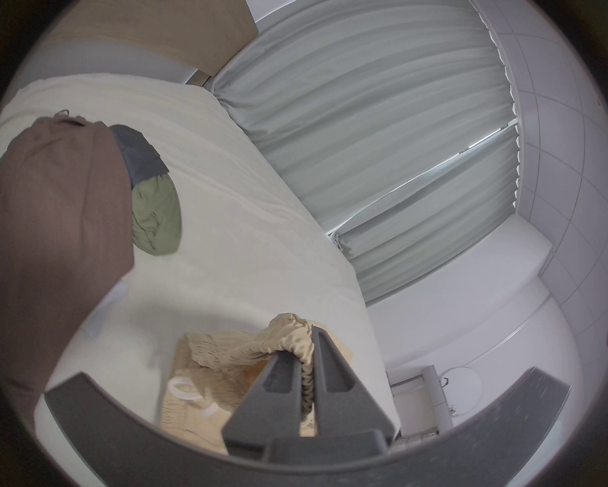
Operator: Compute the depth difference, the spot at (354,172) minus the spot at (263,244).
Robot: Taking the spot at (263,244) as the reference, the spot at (354,172) is farther away by 623 mm.
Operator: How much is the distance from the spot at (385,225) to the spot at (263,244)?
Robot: The distance separating the spot at (385,225) and the spot at (263,244) is roughly 1234 mm.
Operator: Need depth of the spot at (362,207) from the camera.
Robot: The image puts the spot at (362,207) at a depth of 1294 mm.
